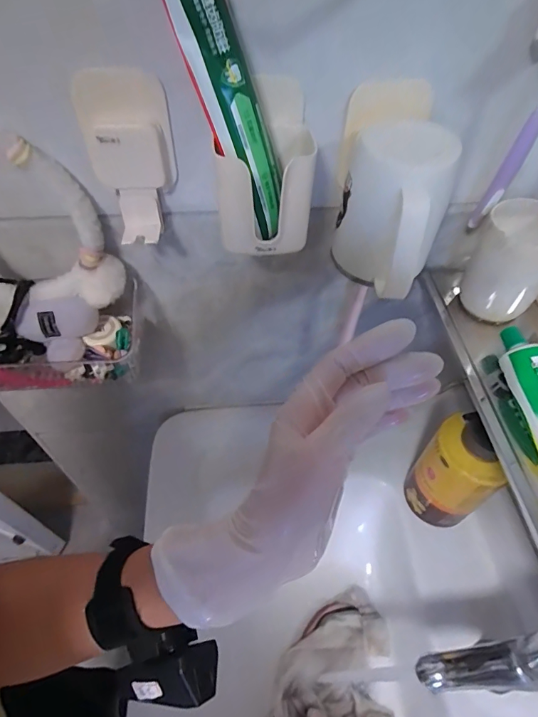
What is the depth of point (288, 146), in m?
0.30
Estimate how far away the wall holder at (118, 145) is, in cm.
34.1
